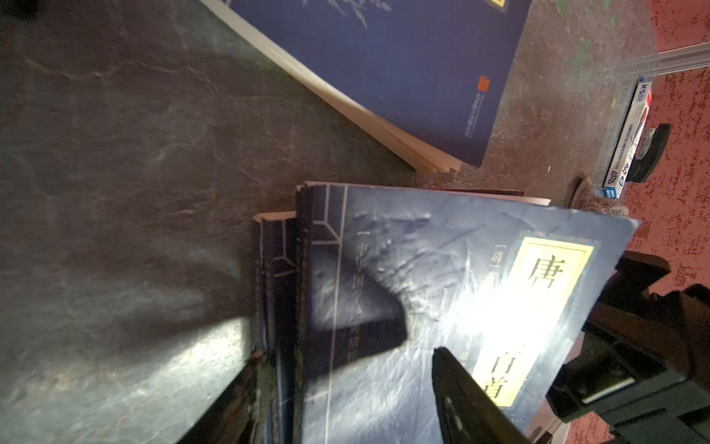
**Question:** Work out whether the spot at pixel (455,15) or the spot at pixel (144,271) is the more distant one.
**Answer:** spot at pixel (455,15)

**Question:** Is the camera closer to the spot at pixel (369,275) than to the spot at pixel (245,241)? True or false?
**Answer:** true

**Question:** Along the viewing direction, how far away is the spot at pixel (142,147) (centimeters)?
**Answer:** 8.2

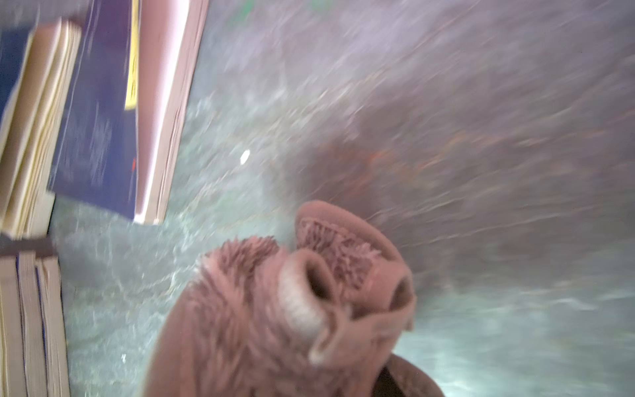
**Question:** Work out whether the spot at pixel (103,368) or the spot at pixel (271,221) is the more distant one.
**Answer:** spot at pixel (103,368)

**Question:** Is the camera closer to the spot at pixel (380,221) than to the spot at pixel (227,30)? True or false?
**Answer:** true

**Question:** Along the viewing direction, how far away is the spot at pixel (442,331) (centimeters)?
**Answer:** 13.3

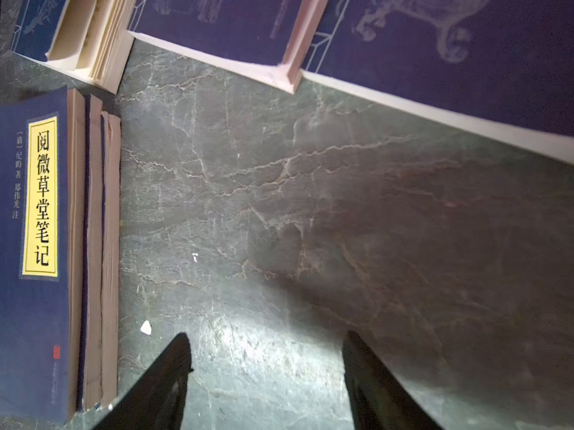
**Question:** Work out whether the spot at pixel (504,211) or the spot at pixel (146,307) is the more distant one.
**Answer:** spot at pixel (146,307)

**Question:** Is the camera closer to the spot at pixel (484,214) than to the spot at pixel (302,82)? True or false?
**Answer:** true

**Question:** Along the viewing direction, how far away is the spot at pixel (344,281) (centimeters)?
**Answer:** 12.5

